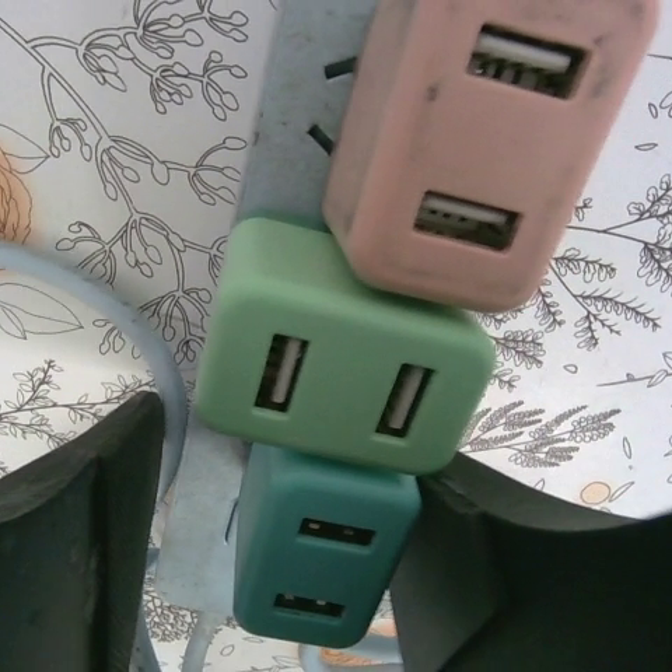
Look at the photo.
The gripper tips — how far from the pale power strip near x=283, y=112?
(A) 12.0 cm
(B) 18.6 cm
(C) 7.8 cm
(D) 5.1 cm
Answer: (C) 7.8 cm
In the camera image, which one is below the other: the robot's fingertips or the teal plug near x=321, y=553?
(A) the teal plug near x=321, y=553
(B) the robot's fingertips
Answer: (A) the teal plug near x=321, y=553
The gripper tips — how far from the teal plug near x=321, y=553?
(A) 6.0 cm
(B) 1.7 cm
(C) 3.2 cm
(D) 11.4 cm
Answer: (A) 6.0 cm
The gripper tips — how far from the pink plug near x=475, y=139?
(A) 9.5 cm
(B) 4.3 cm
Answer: (A) 9.5 cm
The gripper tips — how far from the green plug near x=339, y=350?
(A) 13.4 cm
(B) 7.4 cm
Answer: (B) 7.4 cm
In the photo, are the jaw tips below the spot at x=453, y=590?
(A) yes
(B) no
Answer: (B) no
